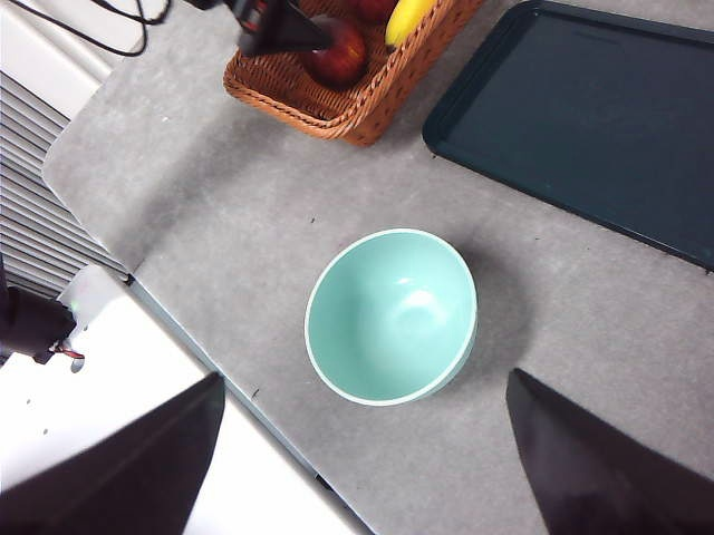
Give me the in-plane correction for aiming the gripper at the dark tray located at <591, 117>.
166 millimeters right and 39 millimeters up, then it's aligned.
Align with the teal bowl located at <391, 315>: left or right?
The answer is right.
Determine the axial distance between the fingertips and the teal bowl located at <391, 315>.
238 millimeters ahead.
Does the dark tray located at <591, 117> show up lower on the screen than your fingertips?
No.
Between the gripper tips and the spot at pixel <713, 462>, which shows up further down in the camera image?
In the camera image, the spot at pixel <713, 462> appears further down.
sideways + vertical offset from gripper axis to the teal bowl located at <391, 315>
To center the teal bowl located at <391, 315> on the tool axis, the gripper moves 19 millimeters right and 102 millimeters down.
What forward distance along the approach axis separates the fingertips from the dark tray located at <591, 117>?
283 millimeters in the pointing direction.
